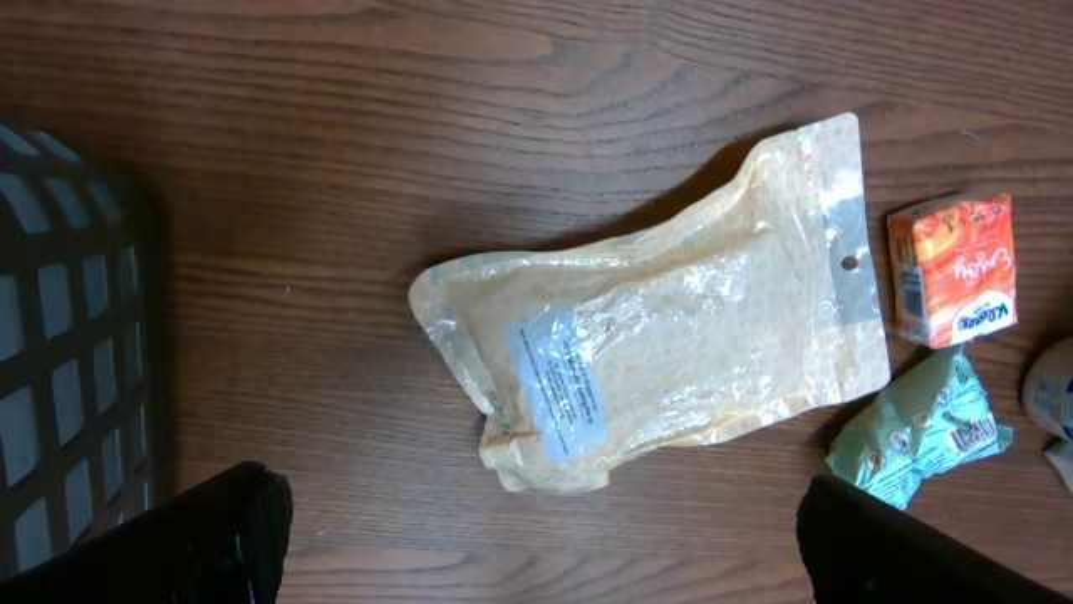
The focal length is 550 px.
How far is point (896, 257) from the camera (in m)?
0.297
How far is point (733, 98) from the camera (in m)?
0.275
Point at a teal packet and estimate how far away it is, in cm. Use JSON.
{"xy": [926, 428], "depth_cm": 29.5}
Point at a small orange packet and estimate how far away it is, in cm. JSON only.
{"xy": [951, 234], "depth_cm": 27.7}
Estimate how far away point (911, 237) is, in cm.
28.1
